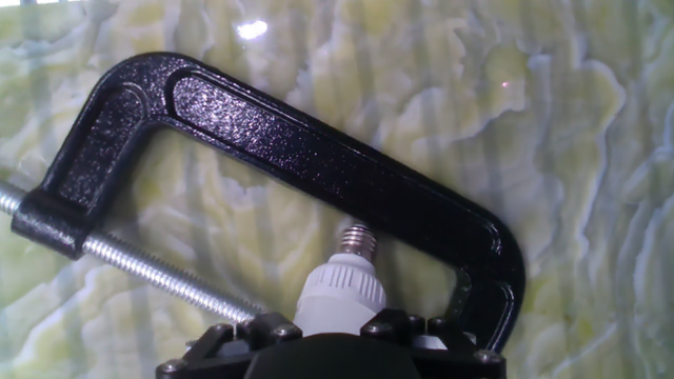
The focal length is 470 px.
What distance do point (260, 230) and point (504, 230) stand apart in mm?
161

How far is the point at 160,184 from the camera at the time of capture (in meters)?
0.296

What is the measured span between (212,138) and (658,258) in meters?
0.324

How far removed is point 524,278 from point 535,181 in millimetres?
68

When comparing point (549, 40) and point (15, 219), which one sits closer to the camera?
point (15, 219)

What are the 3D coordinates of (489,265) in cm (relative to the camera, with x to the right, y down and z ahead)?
(9.7, 5.3, 31.2)

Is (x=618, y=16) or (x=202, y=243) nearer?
(x=202, y=243)

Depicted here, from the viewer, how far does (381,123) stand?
31.8cm

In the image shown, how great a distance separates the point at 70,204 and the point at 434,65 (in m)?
0.241

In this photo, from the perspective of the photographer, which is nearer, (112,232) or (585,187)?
(112,232)

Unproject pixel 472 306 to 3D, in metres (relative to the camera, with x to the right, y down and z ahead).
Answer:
(0.085, 0.079, 0.309)

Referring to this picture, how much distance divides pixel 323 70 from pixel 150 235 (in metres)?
0.152

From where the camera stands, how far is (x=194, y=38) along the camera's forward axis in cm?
30.1

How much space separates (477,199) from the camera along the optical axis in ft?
1.071

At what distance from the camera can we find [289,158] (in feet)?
0.965

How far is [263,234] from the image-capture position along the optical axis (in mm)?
304

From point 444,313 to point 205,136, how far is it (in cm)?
19.4

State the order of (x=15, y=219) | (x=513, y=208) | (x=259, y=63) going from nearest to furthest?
(x=15, y=219) → (x=259, y=63) → (x=513, y=208)

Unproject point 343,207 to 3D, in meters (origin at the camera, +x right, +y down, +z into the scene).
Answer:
(0.002, 0.014, 0.299)

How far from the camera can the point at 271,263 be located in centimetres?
30.5

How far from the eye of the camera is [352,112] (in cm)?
31.5

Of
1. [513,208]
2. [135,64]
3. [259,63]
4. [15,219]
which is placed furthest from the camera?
[513,208]

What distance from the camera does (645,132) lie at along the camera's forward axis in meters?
0.346
